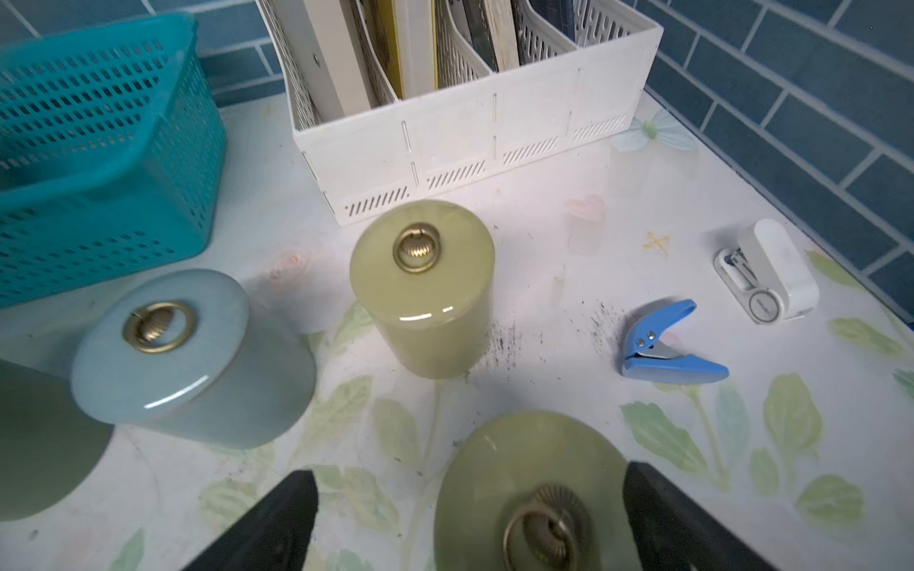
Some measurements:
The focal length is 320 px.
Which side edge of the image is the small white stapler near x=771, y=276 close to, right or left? right
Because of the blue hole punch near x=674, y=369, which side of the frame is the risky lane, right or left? right
